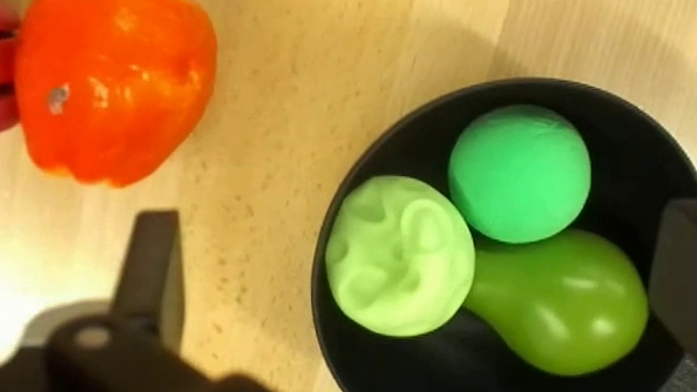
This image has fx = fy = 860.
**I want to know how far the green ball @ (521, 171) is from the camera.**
33.9cm.

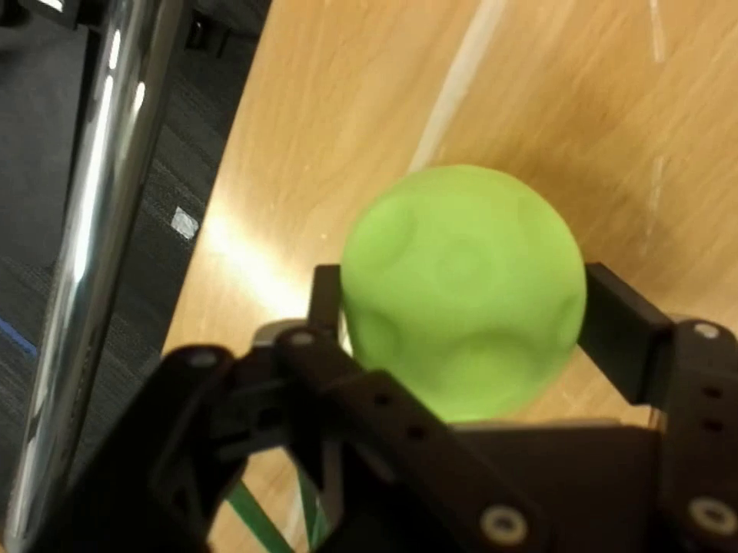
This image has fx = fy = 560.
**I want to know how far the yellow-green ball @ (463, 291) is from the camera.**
12.3cm.

